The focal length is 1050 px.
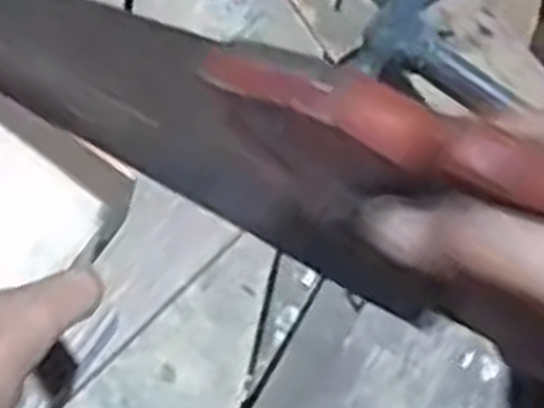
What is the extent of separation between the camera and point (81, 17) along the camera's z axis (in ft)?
1.225

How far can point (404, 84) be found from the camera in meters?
0.733

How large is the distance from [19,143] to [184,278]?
26.2cm

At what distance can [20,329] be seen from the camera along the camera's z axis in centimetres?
38.1

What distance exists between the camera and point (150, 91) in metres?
0.382

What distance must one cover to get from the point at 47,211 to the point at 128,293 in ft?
0.820

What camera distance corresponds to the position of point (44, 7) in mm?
382

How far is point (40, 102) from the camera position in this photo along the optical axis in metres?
0.447

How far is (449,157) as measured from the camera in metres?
0.308

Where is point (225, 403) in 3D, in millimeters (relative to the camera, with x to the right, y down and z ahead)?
(-30, 131, 692)

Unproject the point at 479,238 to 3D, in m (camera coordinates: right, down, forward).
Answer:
(0.055, 0.009, 0.291)

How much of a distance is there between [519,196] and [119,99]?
0.548ft

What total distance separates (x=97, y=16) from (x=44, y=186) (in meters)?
0.099

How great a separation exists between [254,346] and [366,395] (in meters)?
0.080

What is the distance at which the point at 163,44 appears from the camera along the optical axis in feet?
1.166

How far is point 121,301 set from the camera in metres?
0.678

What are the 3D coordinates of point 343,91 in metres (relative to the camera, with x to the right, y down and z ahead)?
(0.021, -0.034, 0.322)
